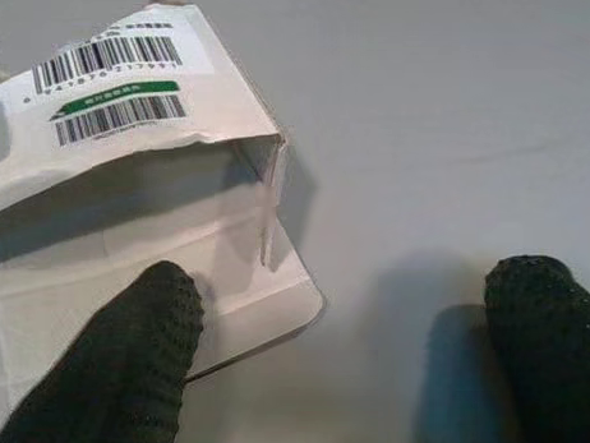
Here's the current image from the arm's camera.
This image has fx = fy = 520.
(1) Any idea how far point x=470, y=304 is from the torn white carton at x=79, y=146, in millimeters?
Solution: 90 mm.
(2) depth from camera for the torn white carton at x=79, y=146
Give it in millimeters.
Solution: 112 mm.
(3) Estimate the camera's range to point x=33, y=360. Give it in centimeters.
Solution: 10.6 cm.
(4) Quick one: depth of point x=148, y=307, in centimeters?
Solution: 7.9 cm.
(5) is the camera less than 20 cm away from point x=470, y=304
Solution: Yep.
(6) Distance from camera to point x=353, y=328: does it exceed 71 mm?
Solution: Yep.
